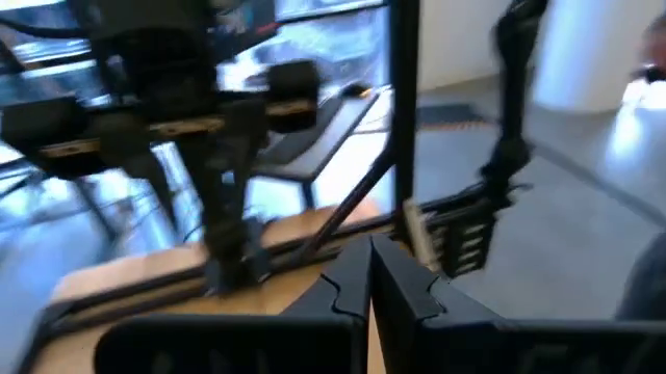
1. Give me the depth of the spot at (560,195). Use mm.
Around 2289 mm.
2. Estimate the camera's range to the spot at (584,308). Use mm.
Around 1602 mm.
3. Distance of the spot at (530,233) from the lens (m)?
Around 2.034 m.
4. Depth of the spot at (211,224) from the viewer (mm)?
Around 579 mm.
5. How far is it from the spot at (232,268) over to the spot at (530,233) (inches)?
Around 76.9 in.
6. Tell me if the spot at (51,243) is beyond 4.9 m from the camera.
Nope.
